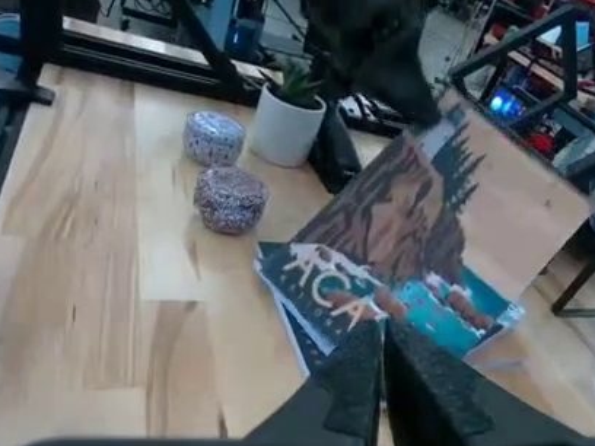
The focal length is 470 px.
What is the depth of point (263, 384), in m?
0.305
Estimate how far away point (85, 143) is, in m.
0.447
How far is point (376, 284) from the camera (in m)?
0.356
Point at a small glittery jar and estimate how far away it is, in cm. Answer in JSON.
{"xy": [232, 193], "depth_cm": 39.8}
